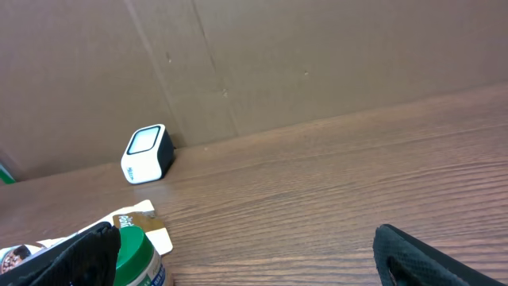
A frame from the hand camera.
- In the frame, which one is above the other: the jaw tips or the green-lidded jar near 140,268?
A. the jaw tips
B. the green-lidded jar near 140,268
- A
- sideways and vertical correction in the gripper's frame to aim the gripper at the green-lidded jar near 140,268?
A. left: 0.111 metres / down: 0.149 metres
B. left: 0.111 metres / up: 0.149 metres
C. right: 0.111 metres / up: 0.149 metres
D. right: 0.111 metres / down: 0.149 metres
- A
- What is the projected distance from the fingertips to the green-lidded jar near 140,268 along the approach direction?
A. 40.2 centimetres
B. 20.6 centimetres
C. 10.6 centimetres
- C
